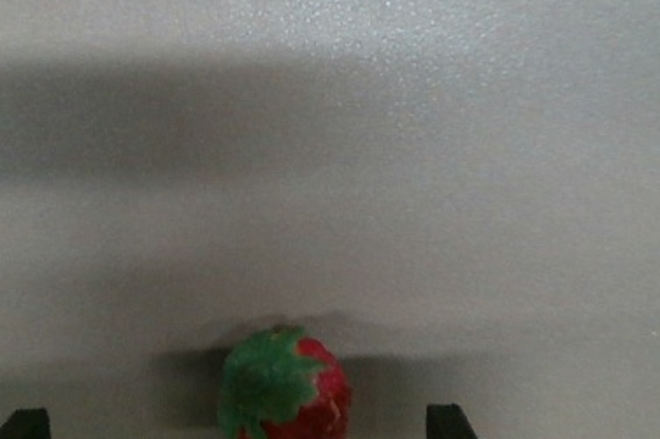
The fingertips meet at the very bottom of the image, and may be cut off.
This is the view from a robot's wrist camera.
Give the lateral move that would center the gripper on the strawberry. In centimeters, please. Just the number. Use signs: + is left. -1.1
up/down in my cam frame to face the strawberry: up
